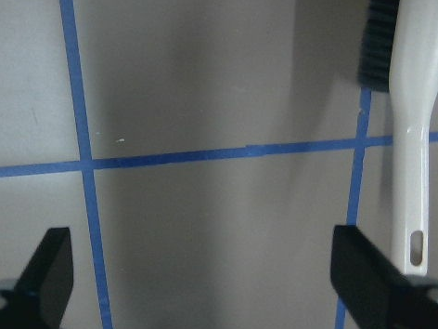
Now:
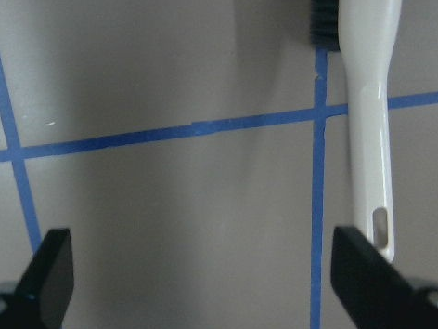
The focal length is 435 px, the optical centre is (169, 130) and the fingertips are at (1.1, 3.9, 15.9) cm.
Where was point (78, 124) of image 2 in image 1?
[144, 142]
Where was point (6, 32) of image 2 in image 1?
[89, 59]
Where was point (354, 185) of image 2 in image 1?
[394, 210]
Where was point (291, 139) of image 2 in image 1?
[333, 164]
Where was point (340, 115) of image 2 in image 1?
[378, 146]
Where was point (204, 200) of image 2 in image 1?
[250, 214]
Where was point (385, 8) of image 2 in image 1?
[432, 60]
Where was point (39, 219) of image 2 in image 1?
[101, 223]
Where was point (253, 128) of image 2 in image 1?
[300, 153]
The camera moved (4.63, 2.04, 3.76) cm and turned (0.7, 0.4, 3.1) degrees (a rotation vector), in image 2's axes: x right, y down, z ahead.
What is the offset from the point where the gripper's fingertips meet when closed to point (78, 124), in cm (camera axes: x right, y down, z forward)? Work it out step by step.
In image 1: (144, 142)
Lens distortion: small
With the camera's turn undone = (144, 142) rotated by (-0.7, -0.4, -3.1) degrees = (142, 149)
Disparity in x = 142 - 78 = 64 px
Pixels from centre = 142 - 169 = -27 px
Depth = (focal length × move right - pixels from centre × move ahead) / disparity = (435 × 4.63 - (-27) × 3.76) / 64 = (2014.05 - (-101.52)) / 64 = 2115.57 / 64 = 33.1 cm
Right of the camera = (x - centre x) × depth / focal length = (78 - 169) × 33.1 / 435 = -6.9 cm
Down from the camera = (y - centre y) × depth / focal length = (124 - 130) × 33.1 / 435 = -0.5 cm
Offset = (right, down, depth) - fingertips = (-6.9, -0.5, 33.1) - (1.1, 3.9, 15.9) = (-8.0, -4.4, 17.2) cm
Would closing now pinch that exact spot? no
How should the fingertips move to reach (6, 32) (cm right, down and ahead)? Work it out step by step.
In image 1: (89, 59)
Lens distortion: small
With the camera's turn undone = (89, 59) rotated by (-0.7, -0.4, -3.1) degrees = (82, 69)
Disparity in x = 82 - 6 = 76 px
Pixels from centre = 82 - 169 = -87 px
Depth = (focal length × move right - pixels from centre × move ahead) / disparity = (435 × 4.63 - (-87) × 3.76) / 76 = (2014.05 - (-327.12)) / 76 = 2341.17 / 76 = 30.8 cm
Right of the camera = (x - centre x) × depth / focal length = (6 - 169) × 30.8 / 435 = -11.5 cm
Down from the camera = (y - centre y) × depth / focal length = (32 - 130) × 30.8 / 435 = -6.9 cm
Offset = (right, down, depth) - fingertips = (-11.5, -6.9, 30.8) - (1.1, 3.9, 15.9) = (-12.6, -10.8, 14.9) cm
Would closing now pinch that exact spot? no
